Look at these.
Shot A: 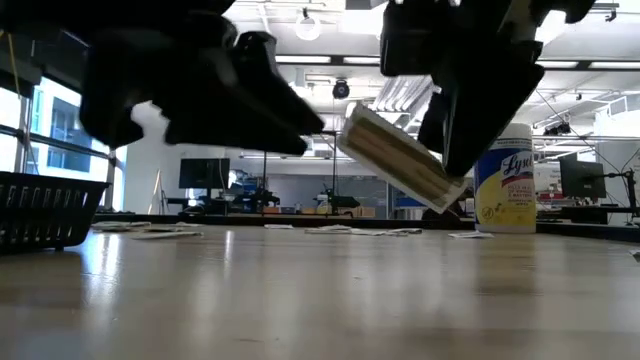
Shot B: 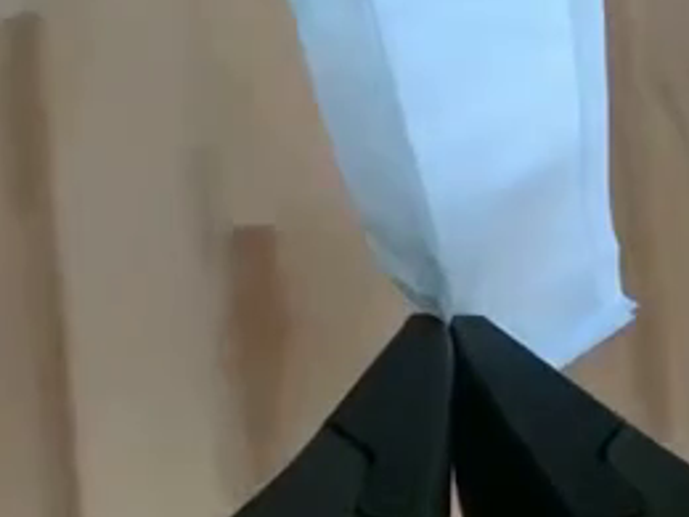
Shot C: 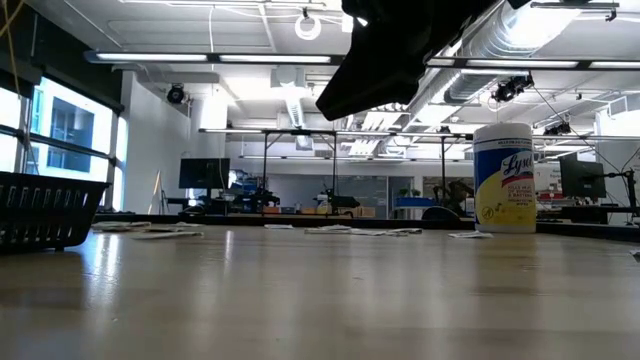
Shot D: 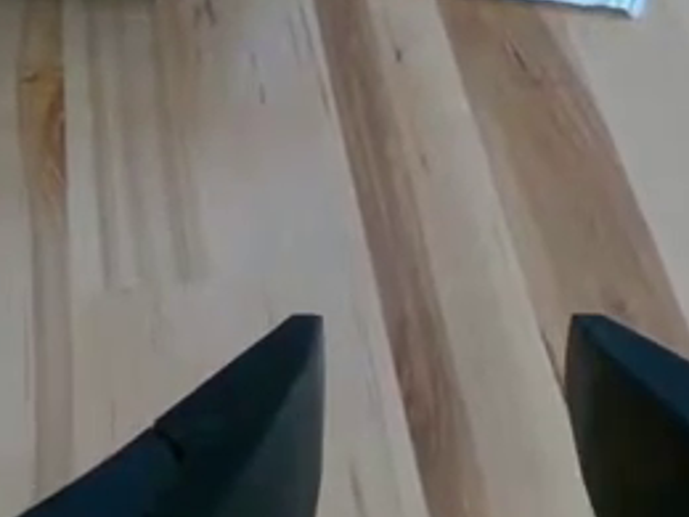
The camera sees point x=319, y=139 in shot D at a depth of 279 millimeters.
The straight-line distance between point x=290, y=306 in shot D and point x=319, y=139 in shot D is 60 millimeters.
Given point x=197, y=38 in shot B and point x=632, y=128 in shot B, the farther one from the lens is point x=197, y=38 in shot B.
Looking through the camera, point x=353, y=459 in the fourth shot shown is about 233 millimeters away.
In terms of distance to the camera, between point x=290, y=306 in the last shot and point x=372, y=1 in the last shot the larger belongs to point x=372, y=1 in the last shot.
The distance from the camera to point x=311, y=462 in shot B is 69 millimeters.
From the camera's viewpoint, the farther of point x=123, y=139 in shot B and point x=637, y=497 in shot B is point x=123, y=139 in shot B.
